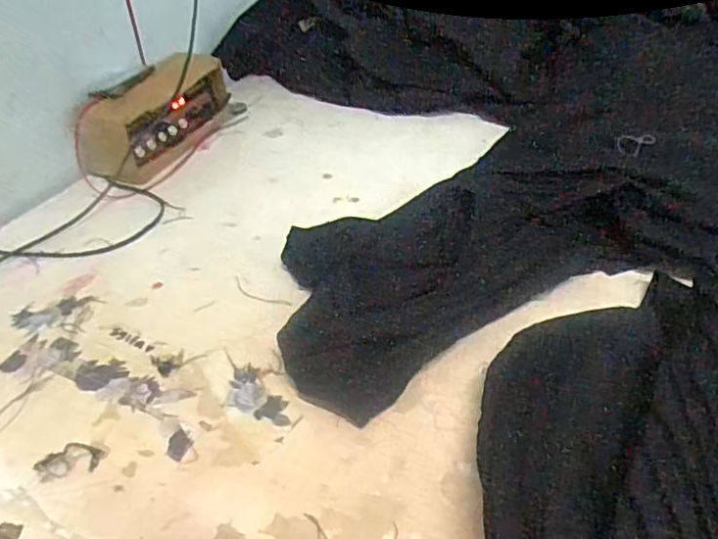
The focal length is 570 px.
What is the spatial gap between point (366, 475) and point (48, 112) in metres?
0.508

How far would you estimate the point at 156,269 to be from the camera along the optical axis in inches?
20.39

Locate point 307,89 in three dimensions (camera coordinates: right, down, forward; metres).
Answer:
(-0.072, -0.249, 0.796)

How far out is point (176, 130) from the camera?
67.1 centimetres

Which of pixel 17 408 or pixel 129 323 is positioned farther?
pixel 129 323

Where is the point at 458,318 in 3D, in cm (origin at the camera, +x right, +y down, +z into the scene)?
(7.6, 3.7, 43.5)

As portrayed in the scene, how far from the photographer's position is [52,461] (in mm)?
374

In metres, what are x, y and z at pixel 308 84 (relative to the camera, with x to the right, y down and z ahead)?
(-0.071, -0.256, 0.796)

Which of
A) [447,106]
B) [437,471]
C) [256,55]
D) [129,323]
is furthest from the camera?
[256,55]

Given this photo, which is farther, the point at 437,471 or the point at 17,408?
the point at 17,408

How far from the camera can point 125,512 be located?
349 millimetres

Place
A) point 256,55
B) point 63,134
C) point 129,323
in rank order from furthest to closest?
1. point 256,55
2. point 63,134
3. point 129,323

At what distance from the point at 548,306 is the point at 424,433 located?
0.509 feet

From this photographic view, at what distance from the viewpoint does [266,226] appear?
558 mm

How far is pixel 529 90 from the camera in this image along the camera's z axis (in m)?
0.652

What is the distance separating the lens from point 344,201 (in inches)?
23.09

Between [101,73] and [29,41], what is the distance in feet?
0.291

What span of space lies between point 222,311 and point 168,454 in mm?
133

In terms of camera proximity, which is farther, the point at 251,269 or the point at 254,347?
the point at 251,269

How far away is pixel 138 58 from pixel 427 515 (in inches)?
23.75

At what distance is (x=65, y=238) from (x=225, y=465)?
320mm

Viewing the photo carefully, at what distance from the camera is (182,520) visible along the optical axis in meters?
0.344

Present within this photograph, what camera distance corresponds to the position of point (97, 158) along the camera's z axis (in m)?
0.612
